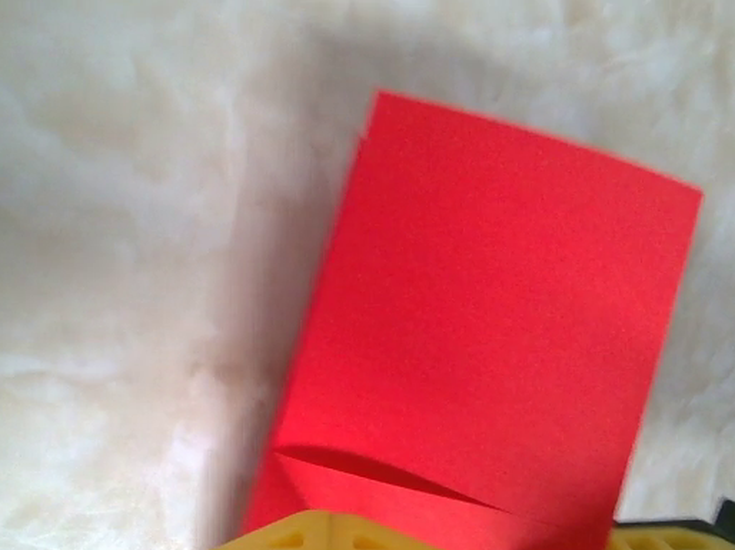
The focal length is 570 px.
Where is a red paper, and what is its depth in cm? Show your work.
Pixel: (472, 367)
Opposite edges: (310, 308), (643, 402)
Span in pixels = sqrt((643 - 310)^2 + (402 - 308)^2) = 346 px
Actual span: about 9.0 cm
Depth = focal length * actual span / span in pixels = 570 * 9.0 / 346 = 14.8 cm
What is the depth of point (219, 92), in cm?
15.7
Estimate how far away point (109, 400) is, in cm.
14.8
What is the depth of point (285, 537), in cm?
8.1
